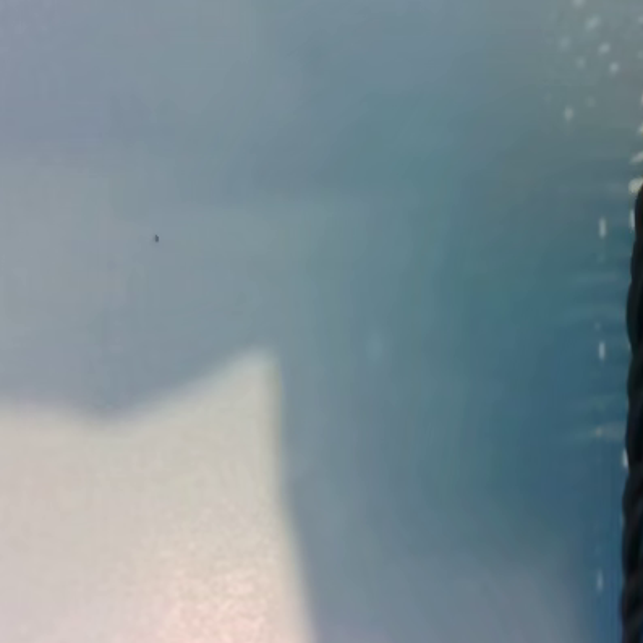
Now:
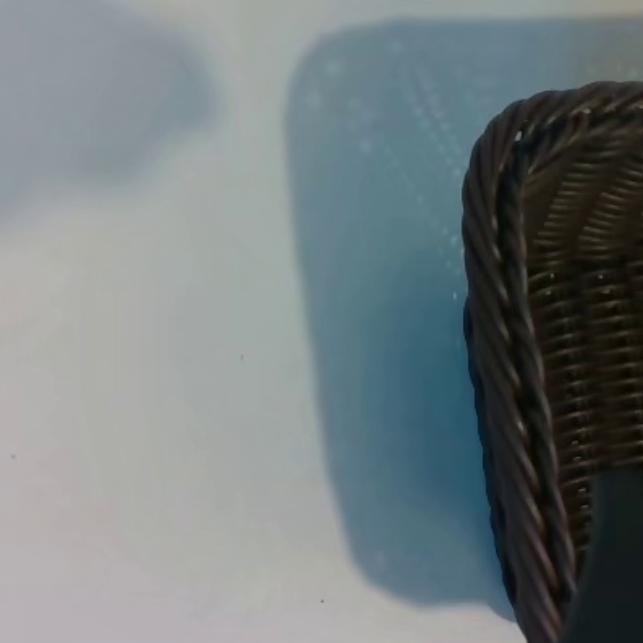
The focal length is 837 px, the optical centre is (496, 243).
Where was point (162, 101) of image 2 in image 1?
out of view
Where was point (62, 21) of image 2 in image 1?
out of view
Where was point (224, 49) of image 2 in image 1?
out of view
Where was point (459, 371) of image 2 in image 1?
[590, 302]
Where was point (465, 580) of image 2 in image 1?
out of view
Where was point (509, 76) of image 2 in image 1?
out of view
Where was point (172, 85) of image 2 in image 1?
out of view
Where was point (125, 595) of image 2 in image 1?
out of view
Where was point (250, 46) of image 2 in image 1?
out of view
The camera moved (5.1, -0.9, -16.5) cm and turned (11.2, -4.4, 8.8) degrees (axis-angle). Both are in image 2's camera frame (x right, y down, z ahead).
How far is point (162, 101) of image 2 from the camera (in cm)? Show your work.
In image 1: out of view, so can't triangulate
Estimated depth ≈ 30.4 cm
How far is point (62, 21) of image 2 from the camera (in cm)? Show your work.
In image 1: out of view, so can't triangulate
Estimated depth ≈ 29.6 cm
